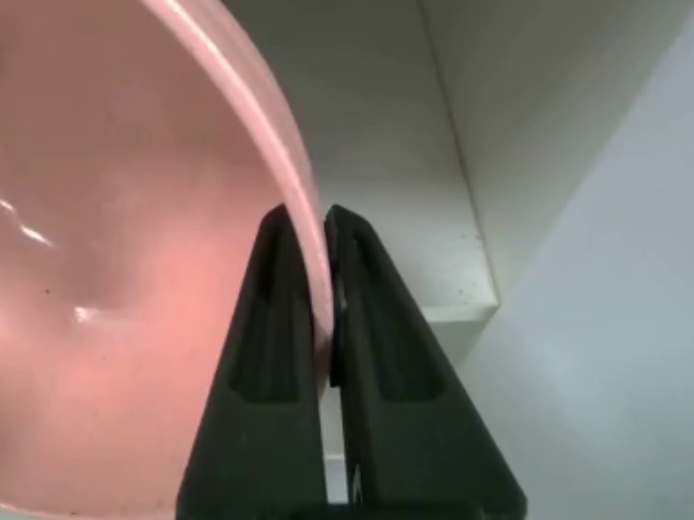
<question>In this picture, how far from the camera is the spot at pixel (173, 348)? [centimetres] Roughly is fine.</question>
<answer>Roughly 16cm.</answer>
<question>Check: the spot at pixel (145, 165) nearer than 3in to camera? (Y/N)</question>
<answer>N</answer>
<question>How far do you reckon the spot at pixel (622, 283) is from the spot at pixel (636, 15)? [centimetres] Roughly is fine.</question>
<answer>Roughly 9cm in a straight line.</answer>
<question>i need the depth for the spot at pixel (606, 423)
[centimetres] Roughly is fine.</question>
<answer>Roughly 25cm.</answer>
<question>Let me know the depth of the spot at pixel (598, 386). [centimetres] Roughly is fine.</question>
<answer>Estimated at 25cm.</answer>
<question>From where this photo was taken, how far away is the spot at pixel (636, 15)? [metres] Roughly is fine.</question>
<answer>Somewhere near 0.21m.</answer>
